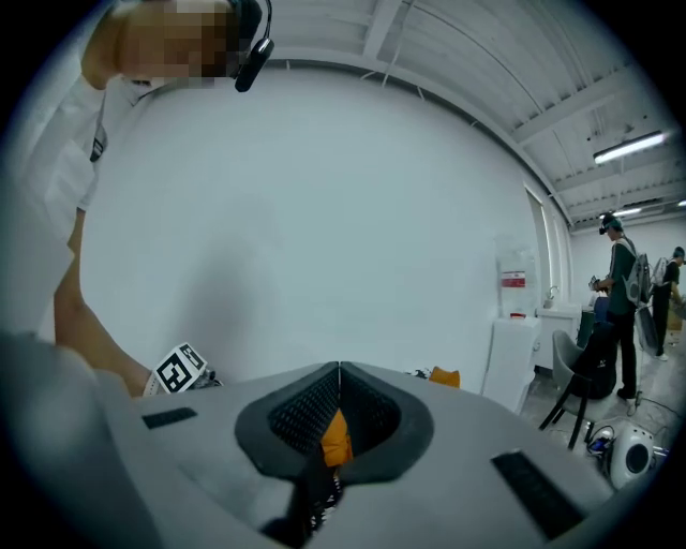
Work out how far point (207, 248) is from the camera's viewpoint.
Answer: 546 millimetres
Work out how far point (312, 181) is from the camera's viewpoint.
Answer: 644 millimetres
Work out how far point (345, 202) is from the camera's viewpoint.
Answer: 672 millimetres
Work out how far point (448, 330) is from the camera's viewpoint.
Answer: 764 millimetres
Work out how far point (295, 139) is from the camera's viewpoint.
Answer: 635 millimetres
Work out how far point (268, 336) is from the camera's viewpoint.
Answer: 588 millimetres
